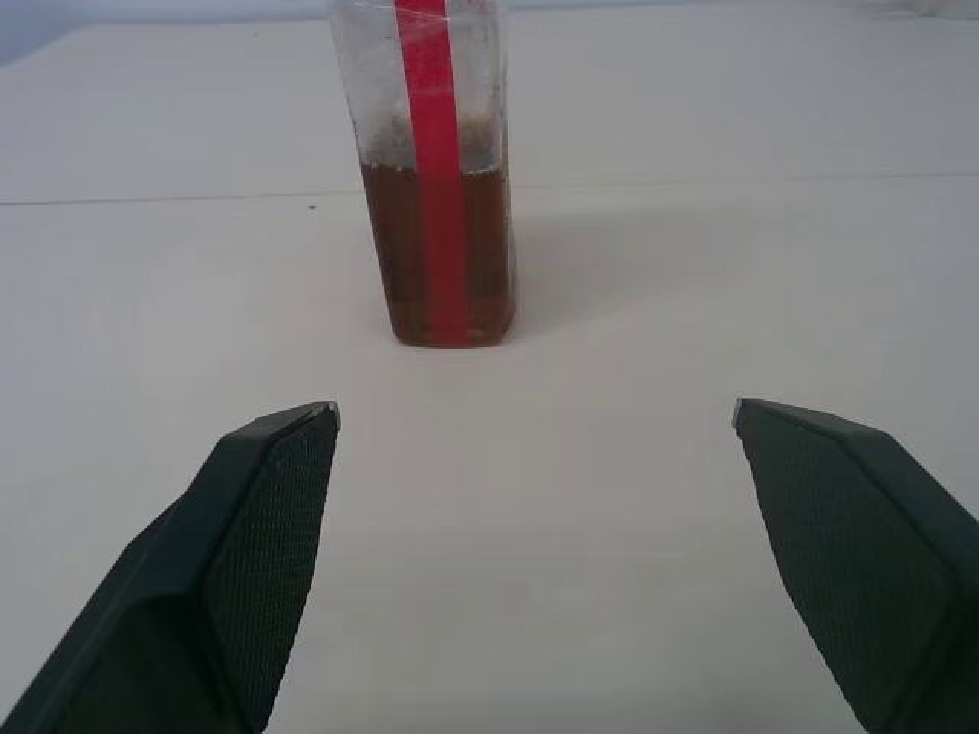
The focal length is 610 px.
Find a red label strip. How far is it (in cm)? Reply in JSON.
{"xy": [422, 26], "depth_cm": 14.6}
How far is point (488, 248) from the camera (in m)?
0.19
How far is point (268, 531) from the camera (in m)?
0.07
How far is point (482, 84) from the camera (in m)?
0.16
